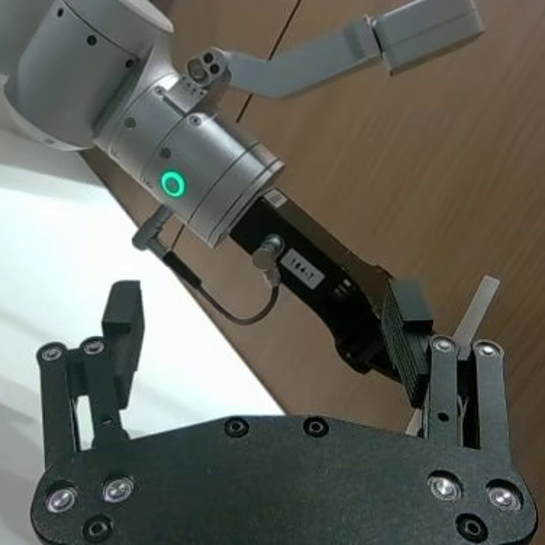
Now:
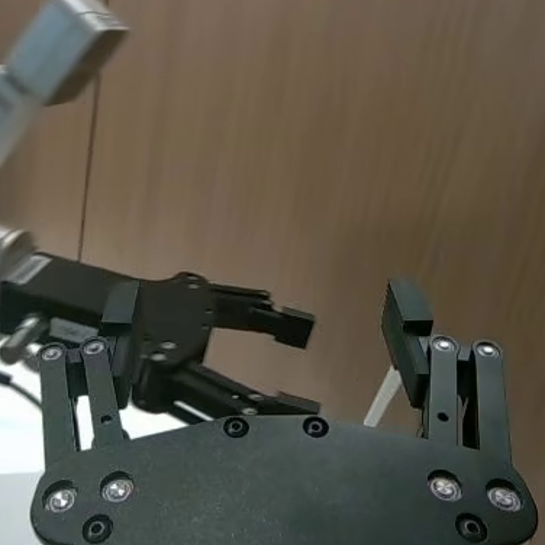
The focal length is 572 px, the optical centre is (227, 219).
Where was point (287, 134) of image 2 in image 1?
[429, 191]
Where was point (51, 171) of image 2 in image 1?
hidden
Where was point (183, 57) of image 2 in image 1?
[349, 87]
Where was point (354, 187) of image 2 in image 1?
[480, 264]
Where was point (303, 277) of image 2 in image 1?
hidden
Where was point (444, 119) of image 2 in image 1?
out of view
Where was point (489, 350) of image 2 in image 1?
on the gripper
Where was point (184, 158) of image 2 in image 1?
[315, 181]
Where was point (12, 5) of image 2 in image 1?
out of view
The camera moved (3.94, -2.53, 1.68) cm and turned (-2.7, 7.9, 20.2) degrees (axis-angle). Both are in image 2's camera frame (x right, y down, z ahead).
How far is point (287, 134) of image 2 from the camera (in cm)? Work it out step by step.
Same point in image 1: (429, 191)
Lens distortion: small
With the camera's turn undone = (429, 191) rotated by (2.7, -7.9, -20.2) degrees = (321, 113)
Disparity in x = 321 - 287 = 34 px
Pixels from centre = 321 - 227 = 94 px
Depth = (focal length · move right - pixels from centre · move ahead) / disparity = (572 · 3.94 - 94 · 1.68) / 34 = (2253.68 - 157.92) / 34 = 2095.76 / 34 = 61.6 cm
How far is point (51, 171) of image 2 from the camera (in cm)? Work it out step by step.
Same point in image 1: hidden, so can't triangulate
Depth by eye ≈ 102.8 cm
